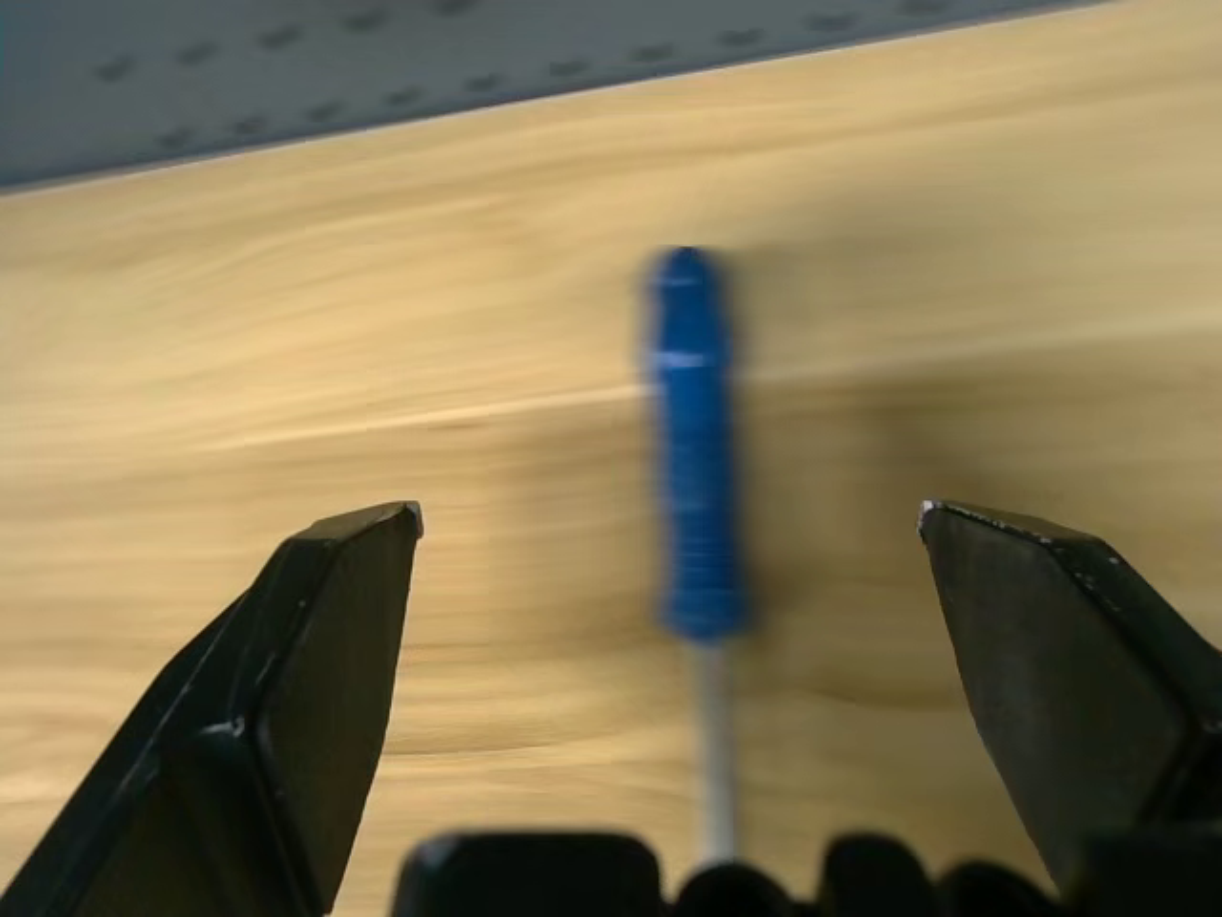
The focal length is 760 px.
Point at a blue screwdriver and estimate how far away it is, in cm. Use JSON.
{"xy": [690, 348], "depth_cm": 15.4}
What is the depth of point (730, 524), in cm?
14.7
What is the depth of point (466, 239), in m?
0.21
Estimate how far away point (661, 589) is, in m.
0.16
